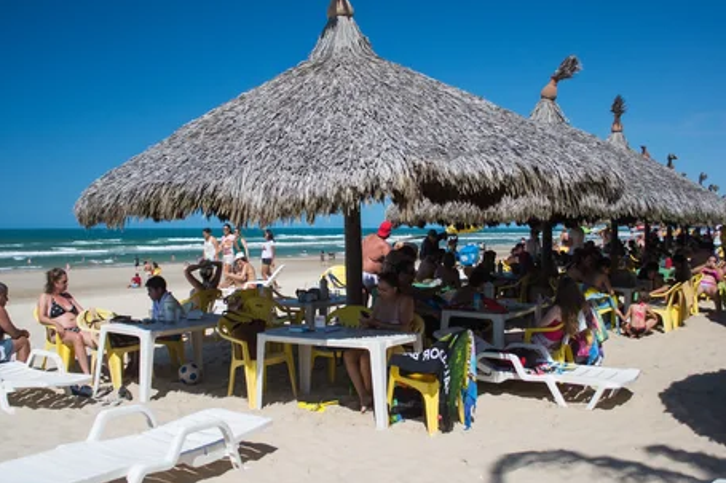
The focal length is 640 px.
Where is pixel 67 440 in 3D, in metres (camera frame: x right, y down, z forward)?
(-1.95, 1.32, 4.22)

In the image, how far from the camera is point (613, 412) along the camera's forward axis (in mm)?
4641

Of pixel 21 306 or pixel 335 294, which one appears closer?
pixel 335 294

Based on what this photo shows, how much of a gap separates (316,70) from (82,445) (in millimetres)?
3499

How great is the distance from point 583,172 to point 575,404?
5.96 ft

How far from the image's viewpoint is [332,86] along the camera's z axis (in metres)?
5.14

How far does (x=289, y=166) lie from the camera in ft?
14.7

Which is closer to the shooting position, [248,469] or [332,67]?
[248,469]

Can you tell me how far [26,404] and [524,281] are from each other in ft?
20.6

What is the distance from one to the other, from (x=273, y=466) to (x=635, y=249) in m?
16.8

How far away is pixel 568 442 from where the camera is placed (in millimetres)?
4015

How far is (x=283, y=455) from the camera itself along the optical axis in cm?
390

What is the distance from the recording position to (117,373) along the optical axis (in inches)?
217

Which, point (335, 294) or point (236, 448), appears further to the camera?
point (335, 294)

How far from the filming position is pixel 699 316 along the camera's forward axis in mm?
8993

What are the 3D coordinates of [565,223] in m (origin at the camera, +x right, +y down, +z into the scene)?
(3.99, -0.35, 12.64)

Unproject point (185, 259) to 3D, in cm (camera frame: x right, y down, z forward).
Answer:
(-945, 94, 3423)

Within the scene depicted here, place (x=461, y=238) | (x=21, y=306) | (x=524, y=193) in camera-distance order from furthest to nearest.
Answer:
(x=461, y=238), (x=21, y=306), (x=524, y=193)

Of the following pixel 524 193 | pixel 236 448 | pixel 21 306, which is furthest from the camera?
pixel 21 306

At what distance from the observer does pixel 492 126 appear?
524cm

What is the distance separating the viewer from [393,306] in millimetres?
4885

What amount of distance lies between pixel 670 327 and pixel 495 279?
256 centimetres

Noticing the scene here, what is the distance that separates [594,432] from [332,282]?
5.56 metres
